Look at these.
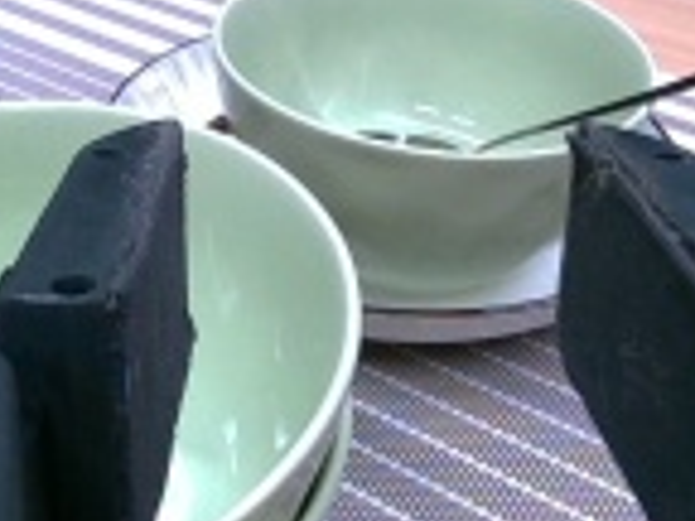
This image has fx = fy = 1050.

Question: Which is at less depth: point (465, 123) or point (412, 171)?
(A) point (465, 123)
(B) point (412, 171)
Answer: B

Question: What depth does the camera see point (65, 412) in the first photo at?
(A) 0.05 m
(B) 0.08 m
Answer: B

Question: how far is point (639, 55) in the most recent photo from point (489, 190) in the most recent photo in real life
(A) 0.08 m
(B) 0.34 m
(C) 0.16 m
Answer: A

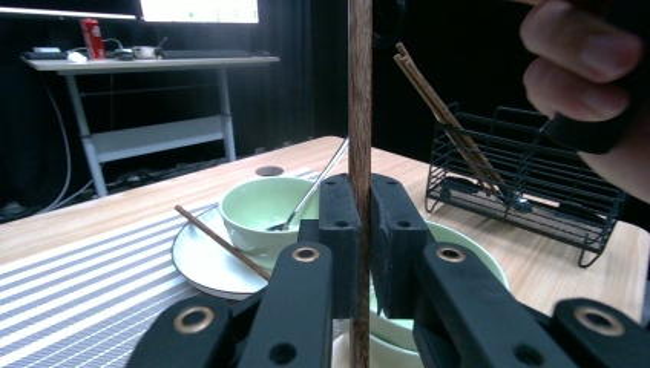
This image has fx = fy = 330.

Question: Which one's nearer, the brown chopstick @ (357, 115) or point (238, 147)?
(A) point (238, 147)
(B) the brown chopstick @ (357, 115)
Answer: B

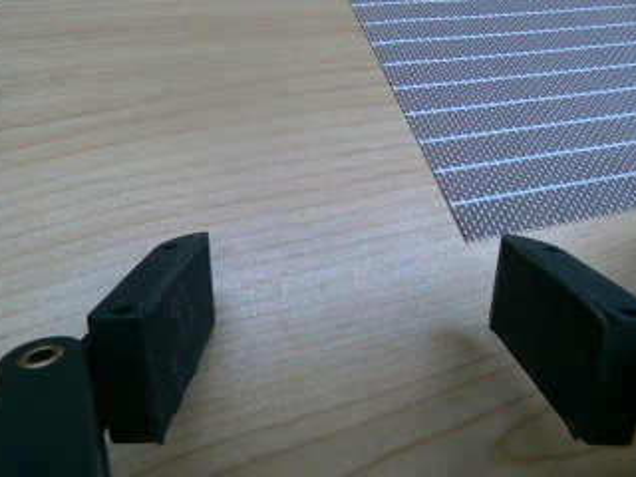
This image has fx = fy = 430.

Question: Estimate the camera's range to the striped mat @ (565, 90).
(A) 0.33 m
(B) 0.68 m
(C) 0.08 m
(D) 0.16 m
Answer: D

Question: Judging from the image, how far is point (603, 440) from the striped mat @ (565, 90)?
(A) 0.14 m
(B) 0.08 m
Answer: A

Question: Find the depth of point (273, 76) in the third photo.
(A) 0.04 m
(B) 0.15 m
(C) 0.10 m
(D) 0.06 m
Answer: B

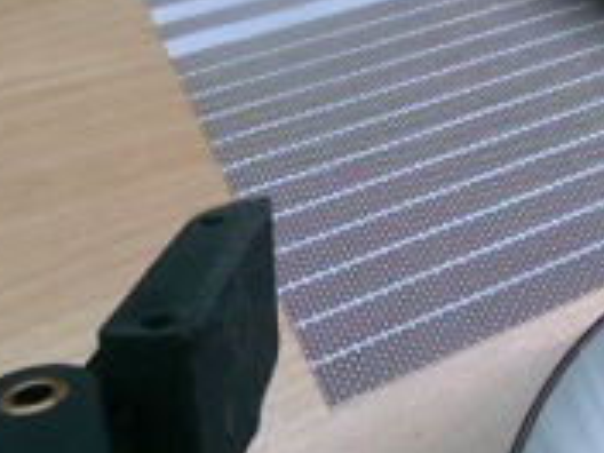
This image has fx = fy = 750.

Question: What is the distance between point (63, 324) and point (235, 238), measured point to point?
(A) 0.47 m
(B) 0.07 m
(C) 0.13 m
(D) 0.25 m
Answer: C

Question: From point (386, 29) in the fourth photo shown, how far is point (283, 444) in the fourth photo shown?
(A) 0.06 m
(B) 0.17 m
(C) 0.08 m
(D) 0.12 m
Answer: B

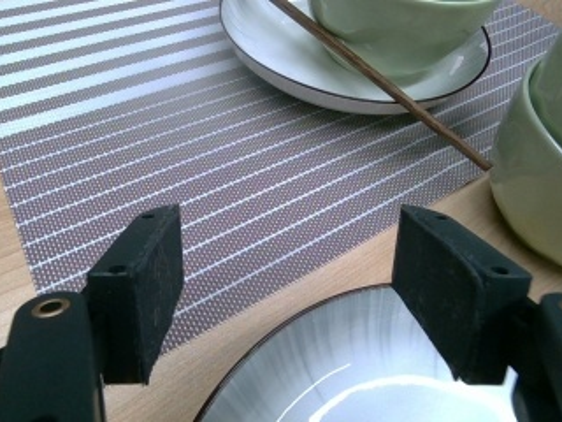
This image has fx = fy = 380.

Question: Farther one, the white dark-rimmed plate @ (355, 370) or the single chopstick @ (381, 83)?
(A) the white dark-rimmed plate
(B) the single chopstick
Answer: B

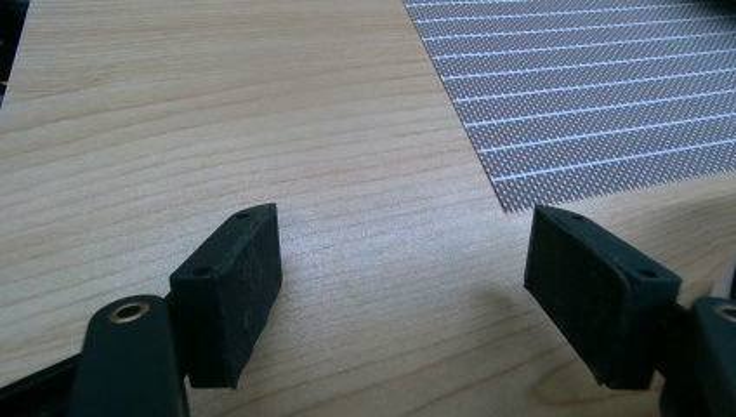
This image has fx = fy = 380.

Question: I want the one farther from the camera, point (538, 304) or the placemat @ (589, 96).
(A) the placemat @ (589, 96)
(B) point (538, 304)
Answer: A

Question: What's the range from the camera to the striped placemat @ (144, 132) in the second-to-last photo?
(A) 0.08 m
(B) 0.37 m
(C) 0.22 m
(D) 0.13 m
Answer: C

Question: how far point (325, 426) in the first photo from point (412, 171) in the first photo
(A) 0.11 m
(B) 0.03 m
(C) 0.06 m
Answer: A

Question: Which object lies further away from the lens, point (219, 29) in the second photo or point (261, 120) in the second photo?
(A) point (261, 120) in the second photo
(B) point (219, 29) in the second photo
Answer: A

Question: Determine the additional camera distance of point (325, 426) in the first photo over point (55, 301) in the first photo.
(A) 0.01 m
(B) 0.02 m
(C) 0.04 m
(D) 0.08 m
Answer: D

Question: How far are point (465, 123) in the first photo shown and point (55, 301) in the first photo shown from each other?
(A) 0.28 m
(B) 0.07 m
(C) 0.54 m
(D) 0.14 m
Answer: A

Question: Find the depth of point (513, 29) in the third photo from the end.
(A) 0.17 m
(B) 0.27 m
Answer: B

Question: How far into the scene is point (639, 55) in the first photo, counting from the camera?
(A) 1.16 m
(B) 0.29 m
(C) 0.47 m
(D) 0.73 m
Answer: B

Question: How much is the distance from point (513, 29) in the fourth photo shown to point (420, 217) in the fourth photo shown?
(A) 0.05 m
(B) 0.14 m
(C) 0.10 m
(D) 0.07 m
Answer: C

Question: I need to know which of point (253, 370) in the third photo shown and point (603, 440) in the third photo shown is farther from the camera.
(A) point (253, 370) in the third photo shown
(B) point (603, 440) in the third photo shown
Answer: A

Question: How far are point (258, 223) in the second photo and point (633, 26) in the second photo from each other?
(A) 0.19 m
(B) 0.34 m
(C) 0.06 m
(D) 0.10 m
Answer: B

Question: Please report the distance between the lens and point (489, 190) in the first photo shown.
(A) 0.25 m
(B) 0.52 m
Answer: A

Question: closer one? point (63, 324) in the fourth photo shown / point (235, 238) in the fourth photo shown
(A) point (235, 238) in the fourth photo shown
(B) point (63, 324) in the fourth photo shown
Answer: A

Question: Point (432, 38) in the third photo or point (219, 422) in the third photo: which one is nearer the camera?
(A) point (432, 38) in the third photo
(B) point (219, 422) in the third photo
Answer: B

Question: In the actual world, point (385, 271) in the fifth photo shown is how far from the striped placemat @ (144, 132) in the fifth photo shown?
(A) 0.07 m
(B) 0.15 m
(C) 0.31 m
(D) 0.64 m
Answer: B

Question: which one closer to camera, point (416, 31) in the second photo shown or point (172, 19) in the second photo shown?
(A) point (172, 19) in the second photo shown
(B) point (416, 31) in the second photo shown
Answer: B

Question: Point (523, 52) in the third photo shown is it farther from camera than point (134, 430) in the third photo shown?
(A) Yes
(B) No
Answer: A

